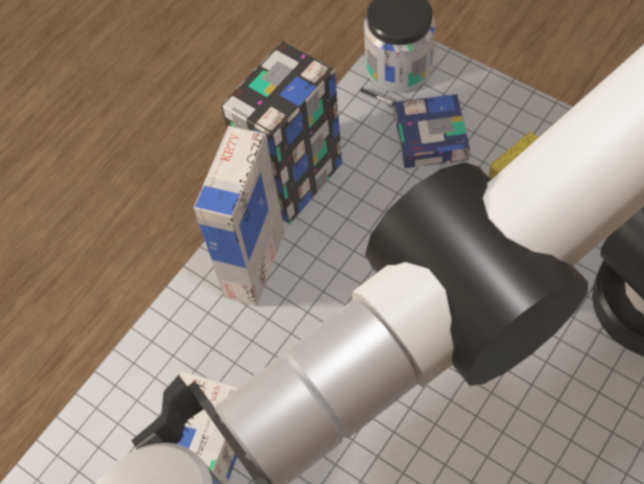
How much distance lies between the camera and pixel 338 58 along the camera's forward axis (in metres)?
2.351

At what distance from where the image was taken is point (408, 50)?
1.049 metres

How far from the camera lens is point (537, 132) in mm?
1078

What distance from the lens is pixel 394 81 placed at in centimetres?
109.4

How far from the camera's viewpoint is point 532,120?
1.086 metres

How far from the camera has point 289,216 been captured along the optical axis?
1.026m

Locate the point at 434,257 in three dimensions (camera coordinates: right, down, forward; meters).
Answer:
(0.067, 0.009, 0.570)

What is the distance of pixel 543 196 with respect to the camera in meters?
0.562

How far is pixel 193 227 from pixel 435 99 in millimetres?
1147

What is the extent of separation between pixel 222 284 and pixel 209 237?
9.8cm

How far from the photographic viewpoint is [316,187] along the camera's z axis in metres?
1.047

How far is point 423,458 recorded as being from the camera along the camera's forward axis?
2.965ft

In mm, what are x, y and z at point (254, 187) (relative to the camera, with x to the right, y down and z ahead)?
(-62, -50, 881)

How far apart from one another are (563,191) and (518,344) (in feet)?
0.325

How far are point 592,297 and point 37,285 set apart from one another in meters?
1.437

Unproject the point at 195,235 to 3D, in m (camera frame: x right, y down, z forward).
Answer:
(-0.281, -0.014, 2.128)
